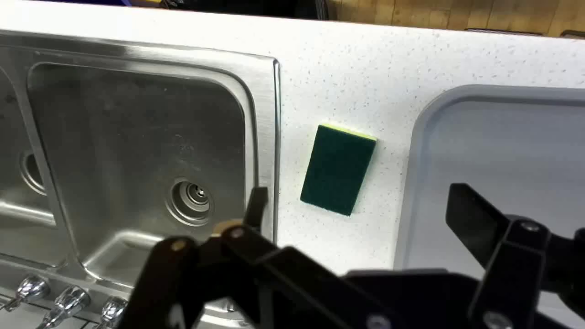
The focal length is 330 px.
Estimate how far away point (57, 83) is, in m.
0.561
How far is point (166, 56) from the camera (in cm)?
41.9
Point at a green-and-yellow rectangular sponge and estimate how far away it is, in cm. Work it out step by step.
Pixel: (342, 152)
Edge pixels: (309, 161), (363, 177)
Span in the image = √((363 - 309)² + (177 - 161)²) = 56 px
Real span ≈ 6.9 cm
Depth = focal length × real span / span in the image = 330 × 6.9 / 56 = 40.7 cm
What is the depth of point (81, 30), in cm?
44.3
